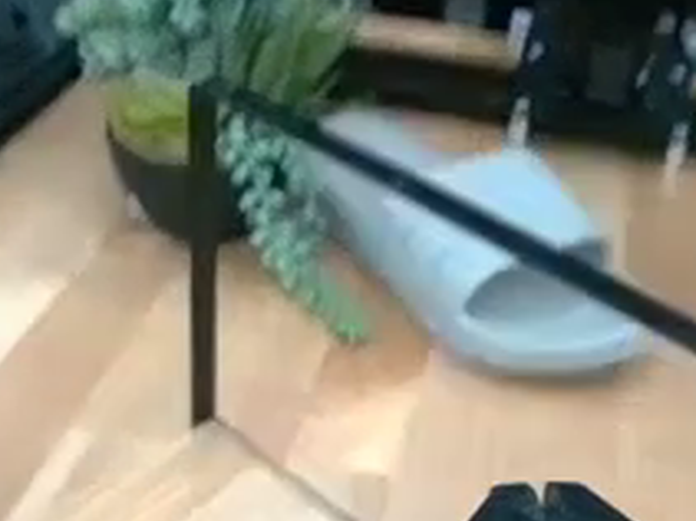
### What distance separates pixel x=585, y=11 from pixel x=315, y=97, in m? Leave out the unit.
0.213

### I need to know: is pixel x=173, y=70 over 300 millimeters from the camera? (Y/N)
Y

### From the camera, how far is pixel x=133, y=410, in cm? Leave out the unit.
48.6

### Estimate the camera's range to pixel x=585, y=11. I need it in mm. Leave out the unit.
703

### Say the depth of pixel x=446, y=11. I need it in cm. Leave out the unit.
110.2

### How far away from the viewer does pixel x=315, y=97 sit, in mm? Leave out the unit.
601

